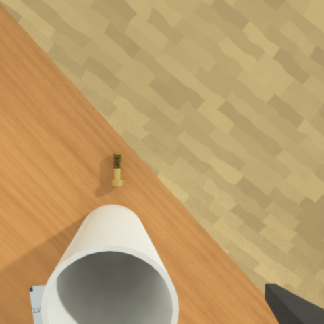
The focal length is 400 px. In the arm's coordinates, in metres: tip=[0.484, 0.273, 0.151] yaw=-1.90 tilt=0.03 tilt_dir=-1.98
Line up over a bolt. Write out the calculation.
Bolt: at (117, 171)
Where the gripper would land: (117, 186)
Offset right in the image ≈ -0.001 m
Offset up in the image ≈ 0.015 m
Image right, in the arm's axes = (cos(yaw), sin(yaw)) = (cos(-1.90), sin(-1.90)) = (-0.323, -0.946)
Image up, in the arm's axes = (-sin(yaw), cos(yaw)) = (0.946, -0.323)
Move = offset right × image right + offset up × image up = -0.001 × (-0.323, -0.946) + 0.015 × (0.946, -0.323) = (0.015, -0.004) m
Target = tip + move = (0.484, 0.273) + (0.015, -0.004) = (0.499, 0.269) m
Distance to move = √(0.015² + (-0.004)²) = 0.016 m
Lined up to begin with (within 0.02 m)? 0.016 < 0.02, so yes
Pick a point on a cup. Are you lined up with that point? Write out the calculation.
Cup: at (110, 275)
Where the gripper would land: (117, 186)
Offset right in the image ≈ -0.007 m
Offset up in the image ≈ -0.062 m
Image right, in the arm's axes = (cos(yaw), sin(yaw)) = (cos(-1.90), sin(-1.90)) = (-0.323, -0.946)
Image up, in the arm's axes = (-sin(yaw), cos(yaw)) = (0.946, -0.323)
Move = offset right × image right + offset up × image up = -0.007 × (-0.323, -0.946) + (-0.062) × (0.946, -0.323) = (-0.056, 0.027) m
Target = tip + move = (0.484, 0.273) + (-0.056, 0.027) = (0.428, 0.300) m
Distance to move = √((-0.056)² + 0.027²) = 0.062 m
Lined up (within 0.02 m)? 0.062 ≥ 0.02, so no
